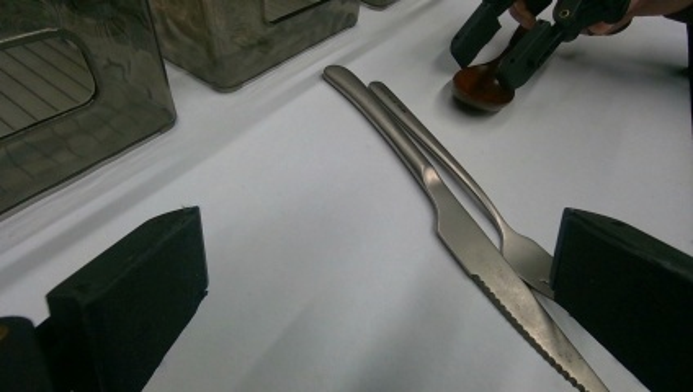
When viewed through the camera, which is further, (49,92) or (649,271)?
(49,92)

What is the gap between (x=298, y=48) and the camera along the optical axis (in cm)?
24.7

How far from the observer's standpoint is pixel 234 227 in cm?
15.6

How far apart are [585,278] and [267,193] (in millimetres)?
132

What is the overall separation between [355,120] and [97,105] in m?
0.13

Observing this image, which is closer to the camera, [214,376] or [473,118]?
[214,376]

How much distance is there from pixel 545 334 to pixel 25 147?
21.8cm

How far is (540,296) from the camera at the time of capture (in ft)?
0.50

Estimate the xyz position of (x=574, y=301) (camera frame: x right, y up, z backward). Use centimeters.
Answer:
(5.1, -2.3, -7.7)

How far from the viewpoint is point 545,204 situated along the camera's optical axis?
190 millimetres

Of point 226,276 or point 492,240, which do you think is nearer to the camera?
point 226,276

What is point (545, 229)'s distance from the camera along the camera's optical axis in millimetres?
178

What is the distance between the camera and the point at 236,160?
182mm

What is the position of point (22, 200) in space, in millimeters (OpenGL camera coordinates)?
(-135, -2, -147)

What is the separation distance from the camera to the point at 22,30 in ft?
0.39

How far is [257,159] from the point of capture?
0.607ft

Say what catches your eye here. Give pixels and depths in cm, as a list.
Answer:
- knife (456, 221): 17.2 cm
